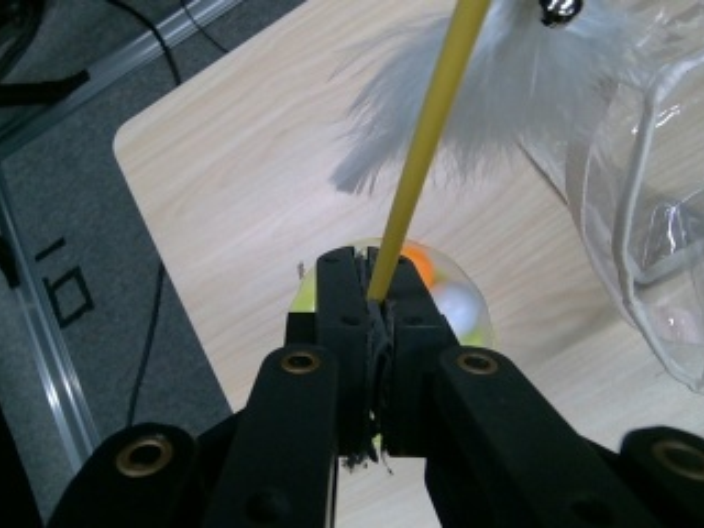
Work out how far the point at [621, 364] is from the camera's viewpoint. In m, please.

0.366

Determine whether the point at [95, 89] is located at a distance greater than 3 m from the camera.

No.

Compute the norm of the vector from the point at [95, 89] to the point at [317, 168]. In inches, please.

42.4

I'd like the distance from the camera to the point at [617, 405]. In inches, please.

14.3

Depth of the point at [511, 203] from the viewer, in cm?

39.0

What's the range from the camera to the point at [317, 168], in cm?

41.8

